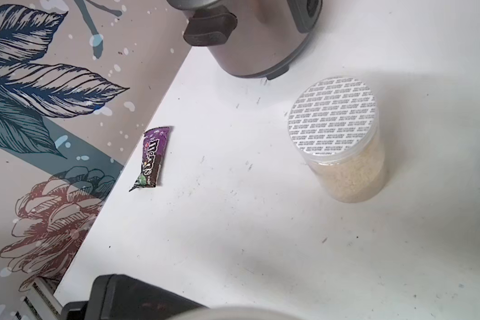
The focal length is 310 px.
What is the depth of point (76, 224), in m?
0.66
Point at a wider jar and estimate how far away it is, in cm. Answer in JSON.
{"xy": [335, 132], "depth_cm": 28.5}
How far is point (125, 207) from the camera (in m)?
0.58
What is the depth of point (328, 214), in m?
0.39
